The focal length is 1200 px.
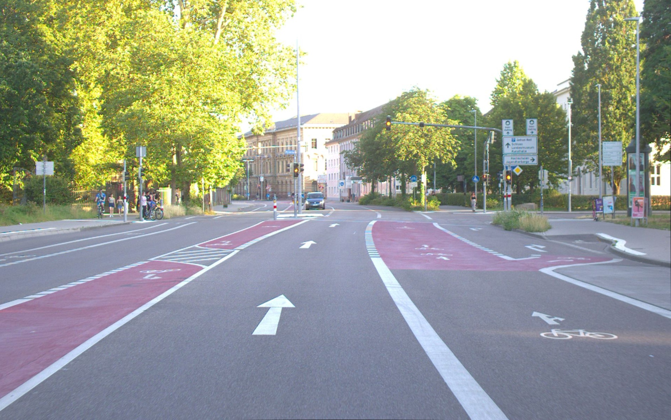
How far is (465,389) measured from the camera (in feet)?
30.0

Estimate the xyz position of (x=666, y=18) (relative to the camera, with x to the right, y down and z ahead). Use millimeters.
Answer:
(16233, -9059, 58326)

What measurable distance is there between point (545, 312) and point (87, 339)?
6.04 meters

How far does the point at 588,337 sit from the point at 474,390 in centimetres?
369

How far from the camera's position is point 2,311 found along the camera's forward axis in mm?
15016

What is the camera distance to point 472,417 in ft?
26.2

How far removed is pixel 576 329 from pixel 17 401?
22.4 feet

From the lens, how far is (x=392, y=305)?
15.5 metres

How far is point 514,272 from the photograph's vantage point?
74.6 ft

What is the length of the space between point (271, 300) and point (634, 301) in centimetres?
502

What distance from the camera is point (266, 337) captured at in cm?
1224

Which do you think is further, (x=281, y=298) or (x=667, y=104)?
(x=667, y=104)

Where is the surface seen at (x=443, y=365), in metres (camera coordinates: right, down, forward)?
(0.95, 1.36, 10.28)

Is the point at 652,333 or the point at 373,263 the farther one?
the point at 373,263

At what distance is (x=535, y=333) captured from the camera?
42.0ft

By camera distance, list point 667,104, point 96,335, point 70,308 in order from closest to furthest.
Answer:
point 96,335
point 70,308
point 667,104

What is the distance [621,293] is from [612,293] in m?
0.14

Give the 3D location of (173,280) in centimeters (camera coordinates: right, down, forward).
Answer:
(-261, 121, 1956)

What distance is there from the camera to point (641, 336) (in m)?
12.5

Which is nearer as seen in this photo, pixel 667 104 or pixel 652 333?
pixel 652 333

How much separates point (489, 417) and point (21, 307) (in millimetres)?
9091

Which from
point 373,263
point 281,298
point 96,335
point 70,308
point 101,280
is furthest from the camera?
point 373,263

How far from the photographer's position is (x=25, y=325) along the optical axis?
13.2 m
